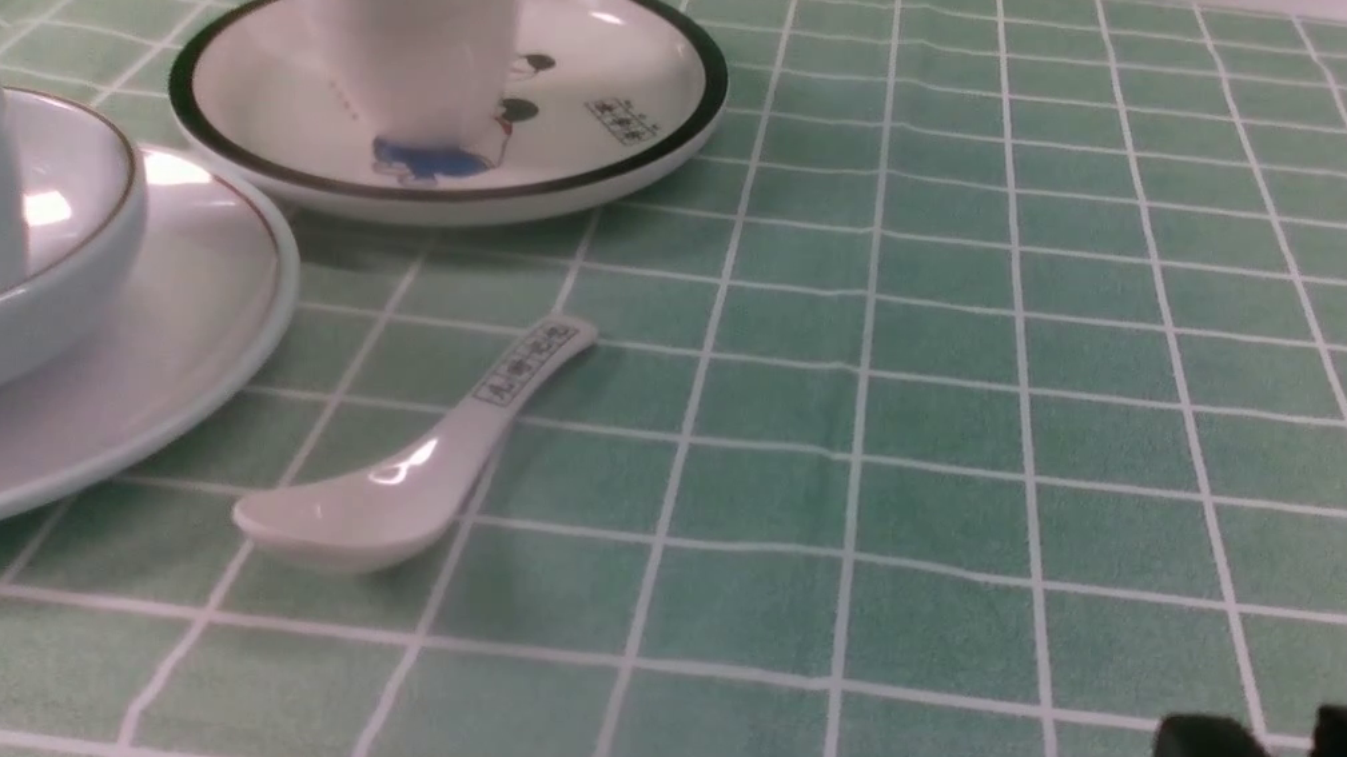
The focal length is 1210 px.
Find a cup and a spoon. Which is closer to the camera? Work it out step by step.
Cup: pixel (417, 39), depth: about 38.1 cm
Spoon: pixel (351, 522), depth: about 28.1 cm
Comparison: 28.1 < 38.1
Closer to the camera: spoon
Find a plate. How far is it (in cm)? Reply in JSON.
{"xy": [79, 419], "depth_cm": 30.4}
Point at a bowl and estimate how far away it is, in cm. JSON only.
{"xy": [84, 182], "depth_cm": 32.3}
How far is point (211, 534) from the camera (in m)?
0.294
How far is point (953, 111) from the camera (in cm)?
49.2
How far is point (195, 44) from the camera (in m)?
0.428
